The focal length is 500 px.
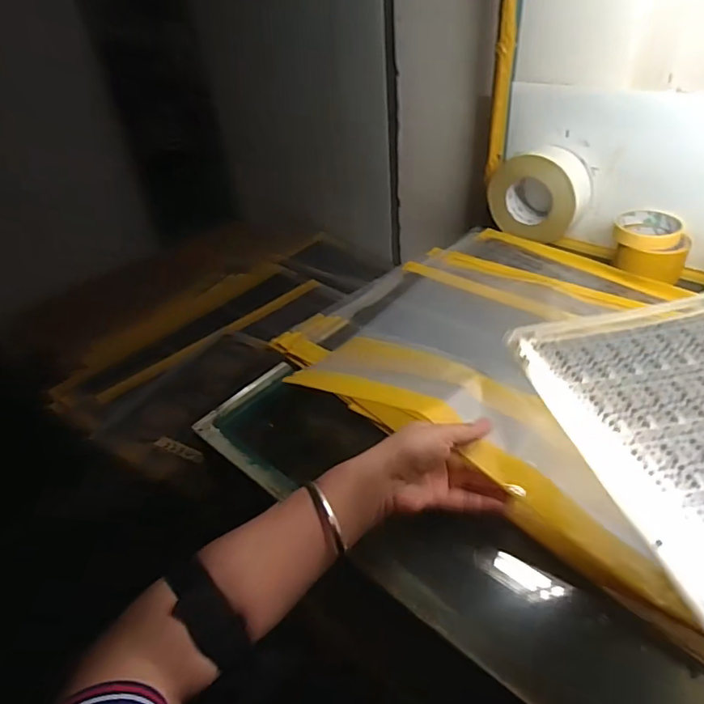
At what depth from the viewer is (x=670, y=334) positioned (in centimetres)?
32.2

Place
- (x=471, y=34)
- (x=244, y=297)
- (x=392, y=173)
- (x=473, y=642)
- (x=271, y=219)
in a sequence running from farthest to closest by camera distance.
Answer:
(x=271, y=219), (x=244, y=297), (x=392, y=173), (x=471, y=34), (x=473, y=642)

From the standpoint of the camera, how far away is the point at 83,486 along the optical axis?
3.498 ft

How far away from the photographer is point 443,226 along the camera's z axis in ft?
3.50

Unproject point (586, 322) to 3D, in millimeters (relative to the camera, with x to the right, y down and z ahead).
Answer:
(157, -20, 334)

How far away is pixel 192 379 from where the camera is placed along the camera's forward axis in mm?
956

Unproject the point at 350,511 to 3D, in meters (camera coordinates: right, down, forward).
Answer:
(-0.001, 0.116, 0.362)

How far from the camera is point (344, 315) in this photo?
704mm

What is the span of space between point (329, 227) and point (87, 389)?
0.76 meters

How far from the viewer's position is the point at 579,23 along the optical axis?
0.69 meters

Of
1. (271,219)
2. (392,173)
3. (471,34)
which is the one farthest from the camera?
(271,219)

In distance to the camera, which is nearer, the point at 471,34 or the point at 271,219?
the point at 471,34

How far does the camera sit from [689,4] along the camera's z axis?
73.4 cm

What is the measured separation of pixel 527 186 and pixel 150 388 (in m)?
0.78

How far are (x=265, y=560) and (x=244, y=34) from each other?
1411 mm

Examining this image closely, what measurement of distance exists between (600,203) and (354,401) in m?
0.53

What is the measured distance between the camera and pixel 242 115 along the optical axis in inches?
56.38

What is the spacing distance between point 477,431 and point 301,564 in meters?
0.18

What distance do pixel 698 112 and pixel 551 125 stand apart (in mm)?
188

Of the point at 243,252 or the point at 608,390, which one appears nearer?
the point at 608,390

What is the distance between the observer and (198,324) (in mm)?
1161

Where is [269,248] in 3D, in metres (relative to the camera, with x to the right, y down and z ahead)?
(-0.224, -0.283, 1.354)
